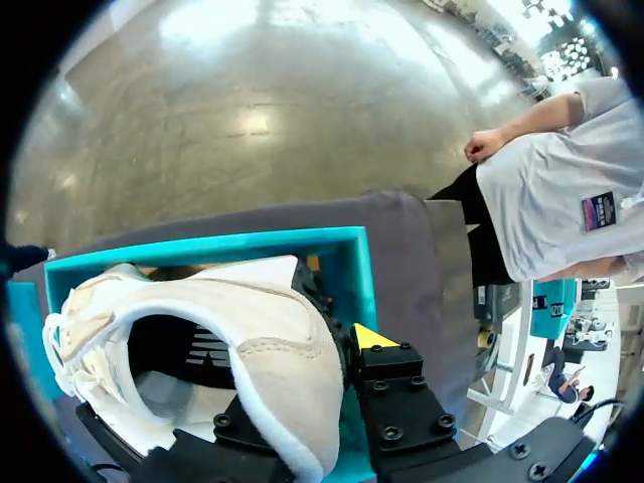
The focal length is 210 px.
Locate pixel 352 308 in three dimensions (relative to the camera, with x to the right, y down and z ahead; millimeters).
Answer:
(13, 47, 157)

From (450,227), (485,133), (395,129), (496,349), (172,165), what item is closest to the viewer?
(450,227)

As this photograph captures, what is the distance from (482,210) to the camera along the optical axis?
0.49 m

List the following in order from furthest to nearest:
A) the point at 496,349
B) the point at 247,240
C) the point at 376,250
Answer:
the point at 496,349 > the point at 376,250 > the point at 247,240

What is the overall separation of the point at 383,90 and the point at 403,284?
1.74 meters

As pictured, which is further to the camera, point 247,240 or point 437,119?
point 437,119

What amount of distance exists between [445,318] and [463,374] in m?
0.18

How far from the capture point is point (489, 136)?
386 millimetres

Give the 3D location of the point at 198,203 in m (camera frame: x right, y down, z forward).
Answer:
(-0.722, -0.230, 0.929)

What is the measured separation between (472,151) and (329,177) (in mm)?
825

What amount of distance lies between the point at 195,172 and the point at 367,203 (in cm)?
108.9

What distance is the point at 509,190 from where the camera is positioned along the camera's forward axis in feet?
1.16

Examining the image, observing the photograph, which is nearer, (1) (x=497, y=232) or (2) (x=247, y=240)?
(2) (x=247, y=240)

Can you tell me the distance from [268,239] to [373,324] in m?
0.10

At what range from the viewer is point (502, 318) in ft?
2.64

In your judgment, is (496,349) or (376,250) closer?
(376,250)

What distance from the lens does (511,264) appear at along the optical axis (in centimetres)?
40.5

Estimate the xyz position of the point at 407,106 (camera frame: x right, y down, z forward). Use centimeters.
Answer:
(59.1, -117.7, 140.7)

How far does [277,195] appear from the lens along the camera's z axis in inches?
41.71

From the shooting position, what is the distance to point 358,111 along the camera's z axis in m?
1.26

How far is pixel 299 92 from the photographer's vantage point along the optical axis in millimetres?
1144

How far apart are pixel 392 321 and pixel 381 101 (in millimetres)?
1644

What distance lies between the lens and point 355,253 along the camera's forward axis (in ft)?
0.50
